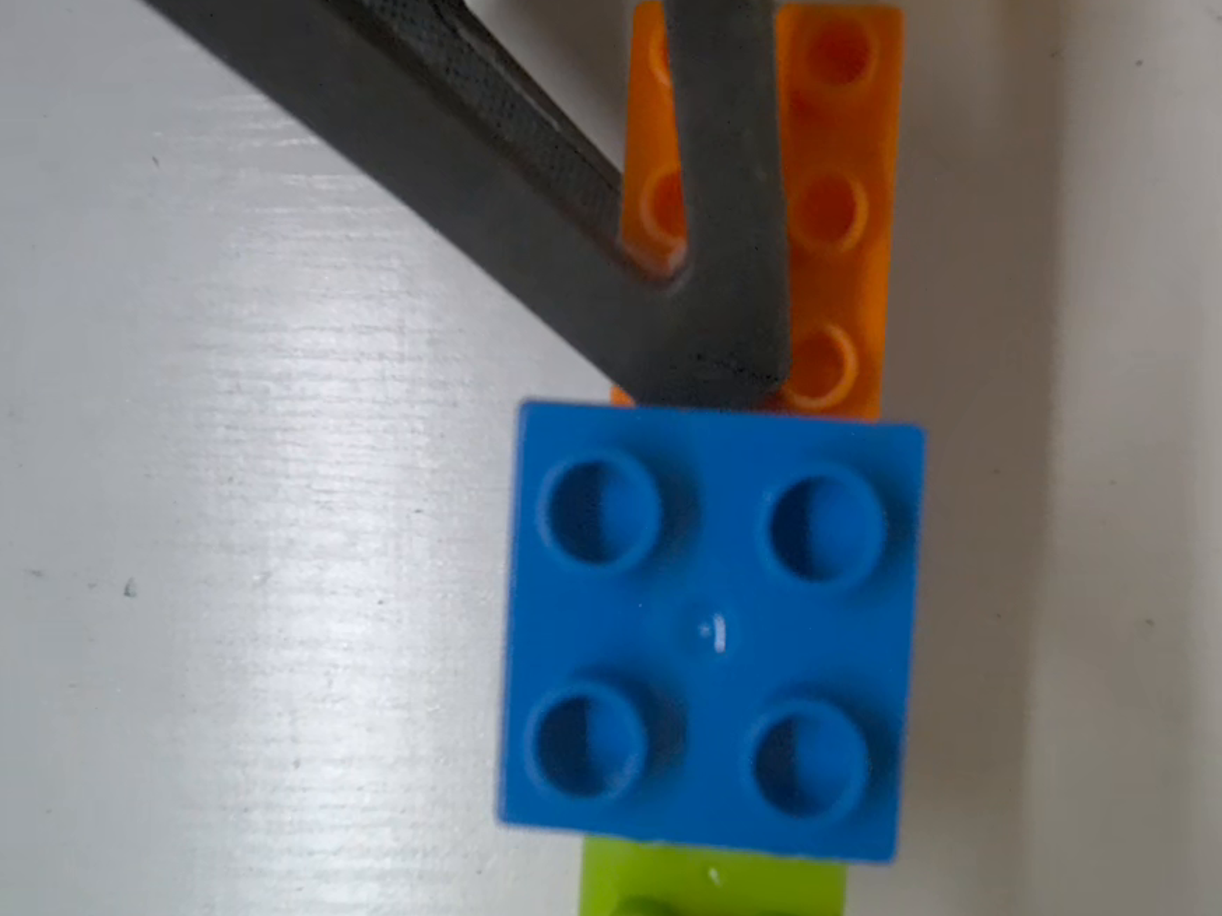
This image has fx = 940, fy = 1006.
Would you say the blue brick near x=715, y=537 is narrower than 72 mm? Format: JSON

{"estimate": true}

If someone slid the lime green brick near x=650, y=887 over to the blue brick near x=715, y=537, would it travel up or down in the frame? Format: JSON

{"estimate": "up"}

